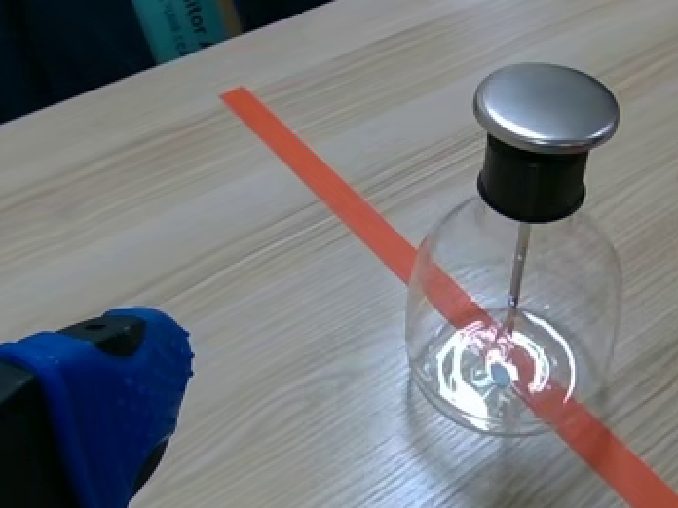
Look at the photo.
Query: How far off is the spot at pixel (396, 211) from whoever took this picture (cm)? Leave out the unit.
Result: 44.9
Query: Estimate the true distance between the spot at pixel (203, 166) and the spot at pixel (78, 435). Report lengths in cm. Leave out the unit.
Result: 41.5
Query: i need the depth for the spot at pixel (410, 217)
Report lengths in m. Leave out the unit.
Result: 0.445
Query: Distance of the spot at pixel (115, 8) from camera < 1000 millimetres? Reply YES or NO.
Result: YES
